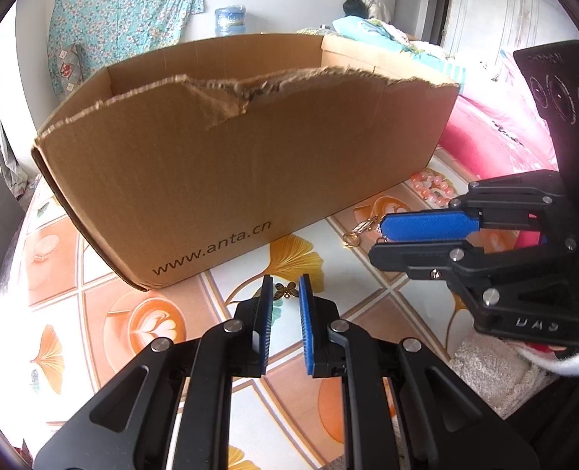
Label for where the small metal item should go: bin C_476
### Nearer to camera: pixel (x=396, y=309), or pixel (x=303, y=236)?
pixel (x=396, y=309)

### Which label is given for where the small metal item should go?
Bin C_476

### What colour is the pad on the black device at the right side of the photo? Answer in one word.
Blue

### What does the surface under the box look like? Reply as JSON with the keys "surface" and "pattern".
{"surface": "tiled", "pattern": "fan-shaped leaves"}

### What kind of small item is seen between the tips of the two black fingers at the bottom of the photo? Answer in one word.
Trinket

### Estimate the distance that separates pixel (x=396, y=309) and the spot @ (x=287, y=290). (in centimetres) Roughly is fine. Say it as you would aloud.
seven centimetres

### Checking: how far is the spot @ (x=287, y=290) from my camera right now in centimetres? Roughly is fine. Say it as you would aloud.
fourteen centimetres

